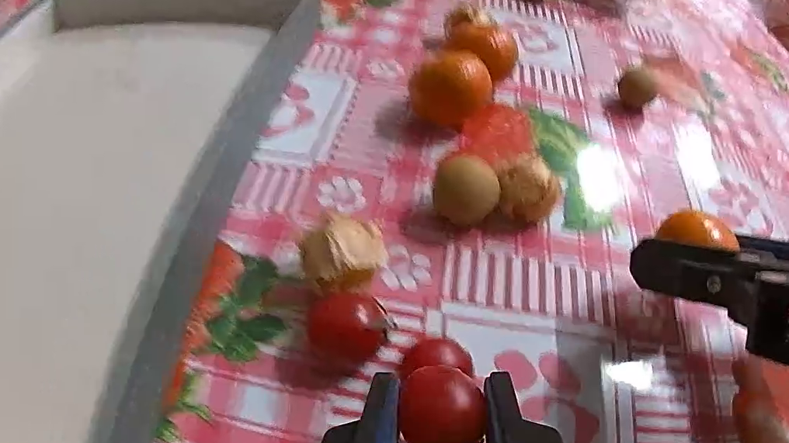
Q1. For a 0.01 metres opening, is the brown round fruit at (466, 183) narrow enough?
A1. No

